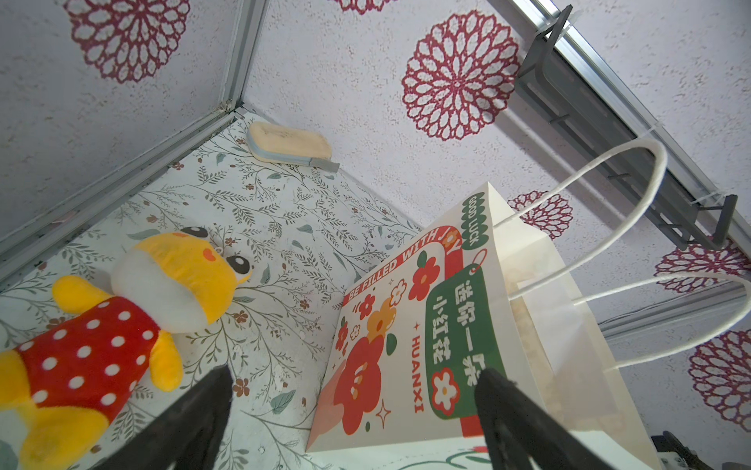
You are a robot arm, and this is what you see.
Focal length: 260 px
1. How far in front of the end effector tip, along its axis, is the plush toy? Measure in inches. Roughly is fine.
approx. 3 inches
2. Sideways distance, fingertips to the plush toy? Measure in inches. Roughly is fine.
8 inches to the left
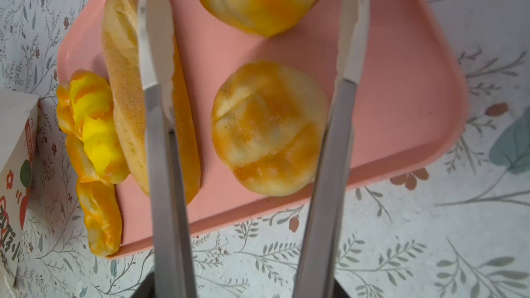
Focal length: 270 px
3. How far in front of the end effector tip, along its axis, is the yellow bun near (x=269, y=113)? Measure in inches. Roughly is fine.
approx. 3 inches
